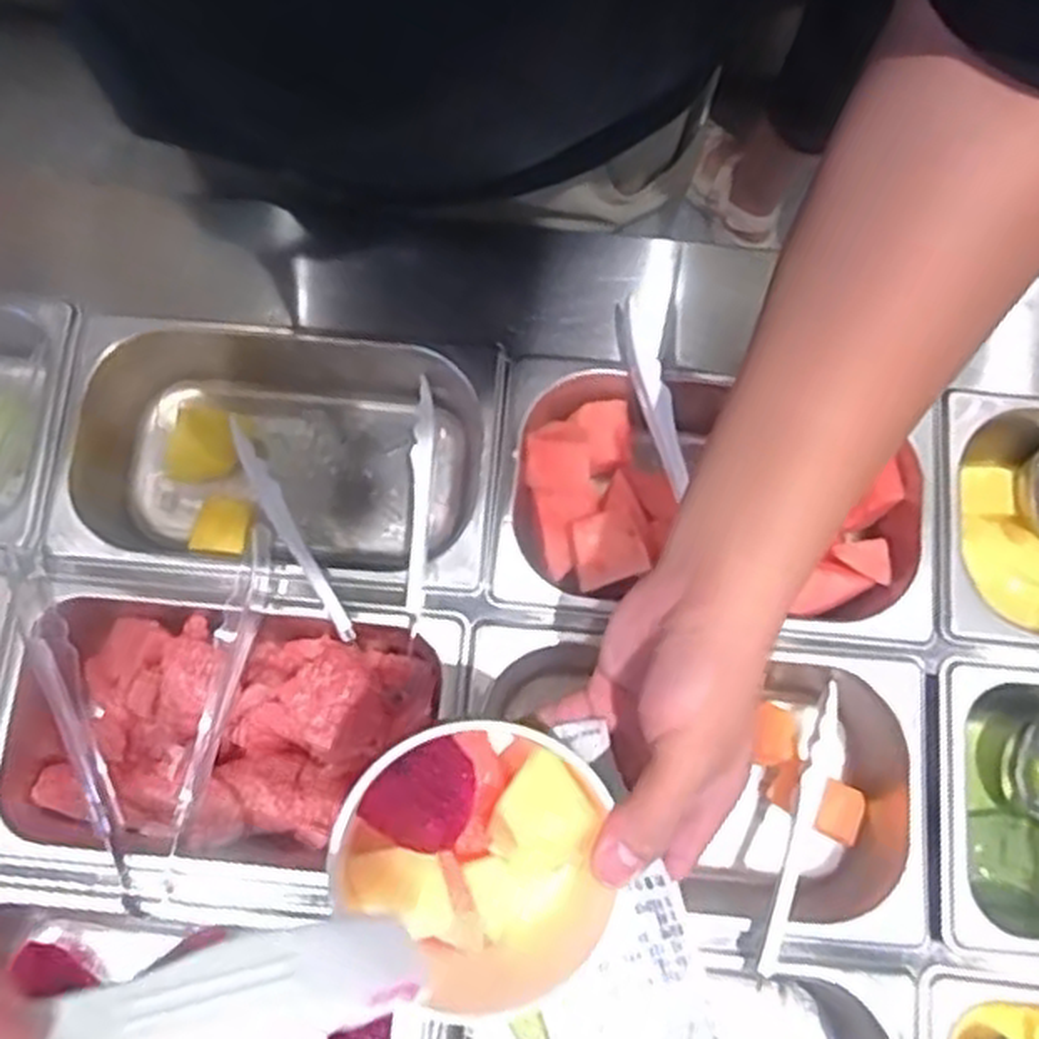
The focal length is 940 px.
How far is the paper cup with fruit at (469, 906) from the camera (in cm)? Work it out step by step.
Opposite edges: (471, 721), (471, 1017)
Actual span ≈ 11.7 cm
Span in pixels = 1017 − 721 = 296 px
Distance from the camera = focal length × actual span / span in pixels = 940 × 11.7 / 296 = 37.2 cm
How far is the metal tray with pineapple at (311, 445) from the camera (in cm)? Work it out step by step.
Opposite edges: (71, 430), (488, 471)
Actual span ≈ 25.7 cm
Span in pixels = √((488 − 71)² + (471 − 430)²) = 419 px
Distance from the camera = focal length × actual span / span in pixels = 940 × 25.7 / 419 = 57.7 cm
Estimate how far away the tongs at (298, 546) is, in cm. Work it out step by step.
Opposite edges: (420, 378), (420, 618)
Actual span ≈ 13.8 cm
Span in pixels = 618 − 378 = 240 px
Distance from the camera = focal length × actual span / span in pixels = 940 × 13.8 / 240 = 54.0 cm
